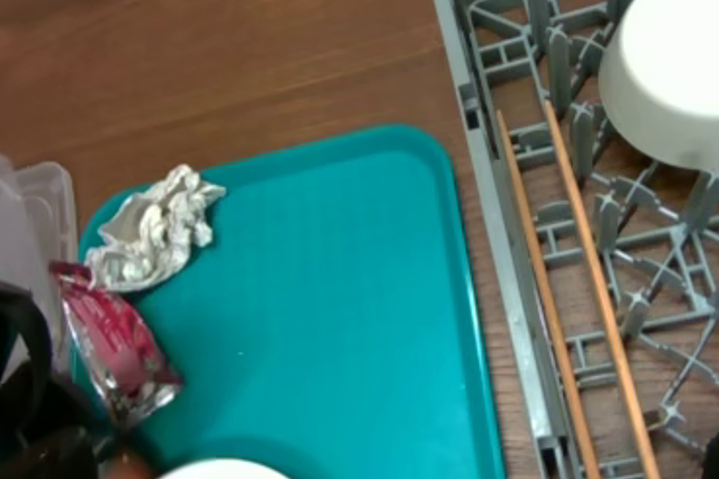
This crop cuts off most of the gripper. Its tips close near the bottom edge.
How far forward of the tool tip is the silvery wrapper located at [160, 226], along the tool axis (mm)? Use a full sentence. Ignoring sideways offset, the silvery wrapper located at [160, 226] is ahead of the fingertips along the approach axis by 350 mm.
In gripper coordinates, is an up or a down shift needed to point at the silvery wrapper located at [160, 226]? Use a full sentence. In the gripper's own frame, the vertical direction toward the silvery wrapper located at [160, 226] is down.
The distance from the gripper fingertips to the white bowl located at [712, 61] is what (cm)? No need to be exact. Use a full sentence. The Euclidean distance from the gripper fingertips to the white bowl located at [712, 61] is 31 cm.
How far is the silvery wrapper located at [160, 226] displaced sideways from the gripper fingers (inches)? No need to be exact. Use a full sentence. For the fingers to line up with the silvery wrapper located at [160, 226], the hand should shift 7 in to the left.
